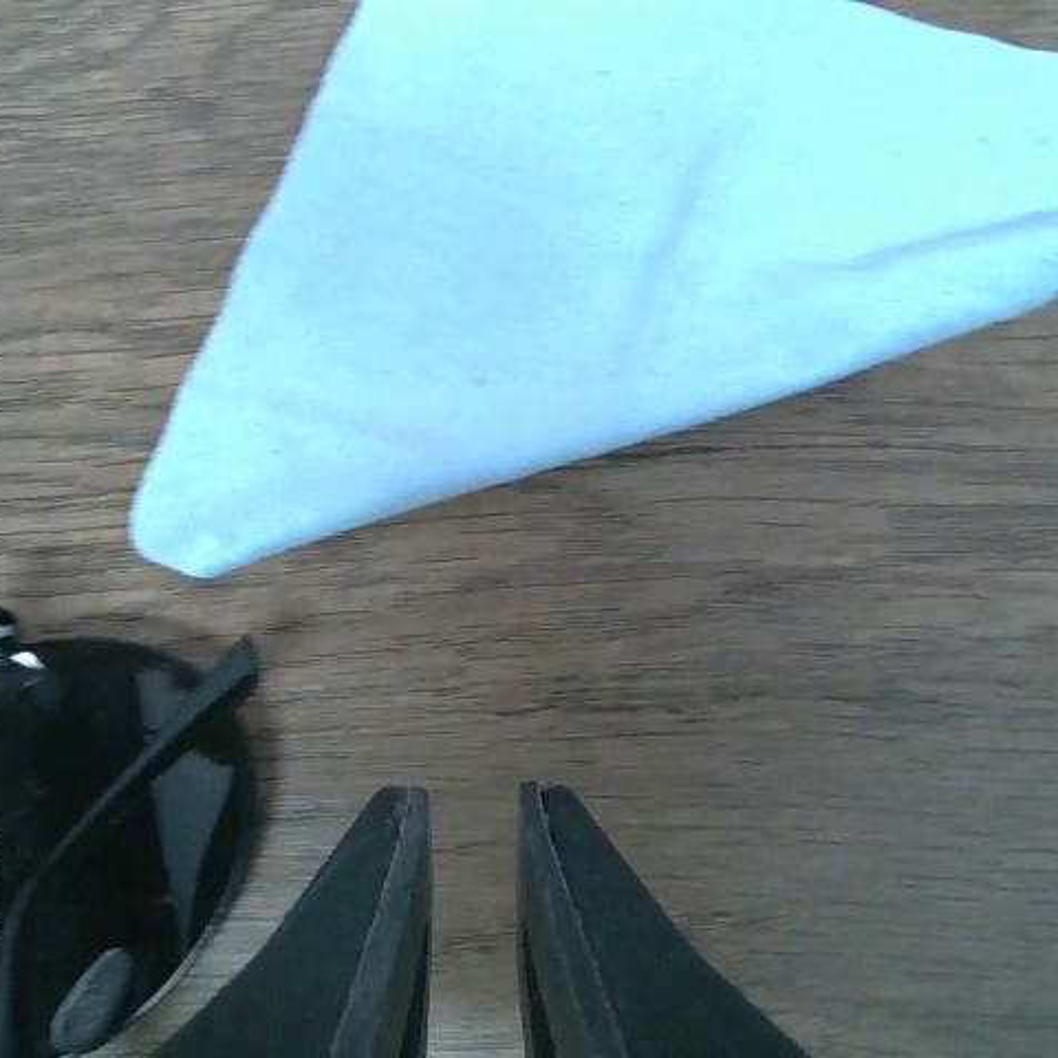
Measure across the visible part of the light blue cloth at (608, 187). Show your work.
Physical size ≈ 15.1 cm
Edges: (222, 308), (1039, 53)
Size in the image = sqrt((1039 - 222)^2 + (308 - 53)^2) = 856 px
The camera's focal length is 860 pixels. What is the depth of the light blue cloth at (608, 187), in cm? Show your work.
Distance = focal length * physical size / size in the image = 860 * 15.1 / 856 = 15.2 cm
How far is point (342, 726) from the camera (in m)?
0.136
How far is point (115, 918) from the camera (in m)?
0.121
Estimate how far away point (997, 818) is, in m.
0.126
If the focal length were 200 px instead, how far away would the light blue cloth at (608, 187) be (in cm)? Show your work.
Distance = focal length * physical size / size in the image = 200 * 15.1 / 856 = 3.5 cm
